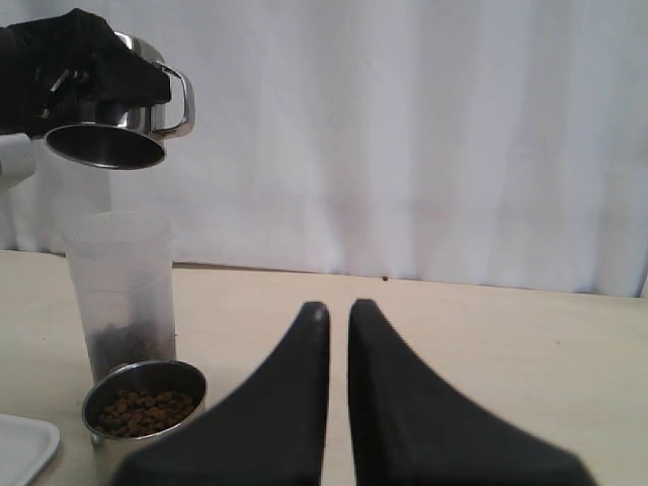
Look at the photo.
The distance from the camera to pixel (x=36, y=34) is 280 mm.
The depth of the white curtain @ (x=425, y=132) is 644 mm.
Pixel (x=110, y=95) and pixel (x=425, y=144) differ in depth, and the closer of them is pixel (x=110, y=95).
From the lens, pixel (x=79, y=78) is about 285 mm away.
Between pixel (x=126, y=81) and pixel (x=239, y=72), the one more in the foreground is pixel (x=126, y=81).
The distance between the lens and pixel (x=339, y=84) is 639 mm.
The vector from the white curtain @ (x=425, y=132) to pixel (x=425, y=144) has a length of 16 mm.
